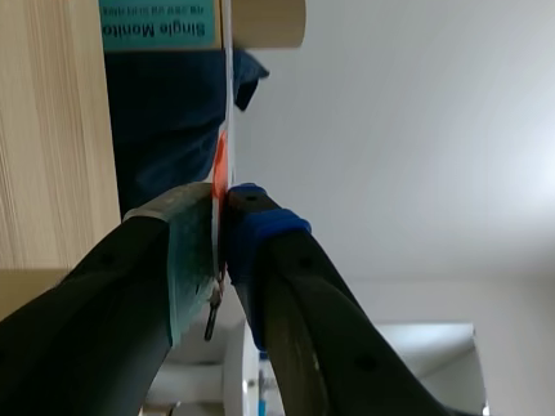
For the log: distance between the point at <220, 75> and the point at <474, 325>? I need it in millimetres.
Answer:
2528 mm
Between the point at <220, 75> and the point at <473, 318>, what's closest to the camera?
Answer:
the point at <220, 75>
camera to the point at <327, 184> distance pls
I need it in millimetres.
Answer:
1915 mm
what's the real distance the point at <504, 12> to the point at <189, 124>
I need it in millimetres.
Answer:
978 mm
